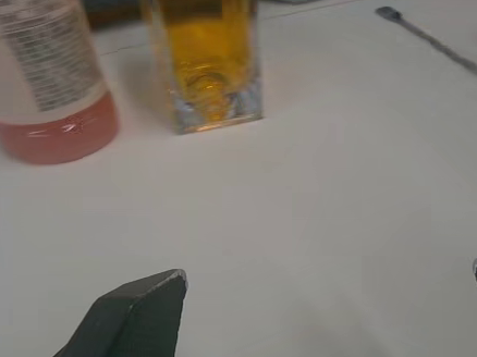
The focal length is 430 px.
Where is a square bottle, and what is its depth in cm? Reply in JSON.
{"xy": [206, 54], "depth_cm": 21.6}
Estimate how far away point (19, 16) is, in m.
0.174
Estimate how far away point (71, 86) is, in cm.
20.1
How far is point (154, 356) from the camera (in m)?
0.079
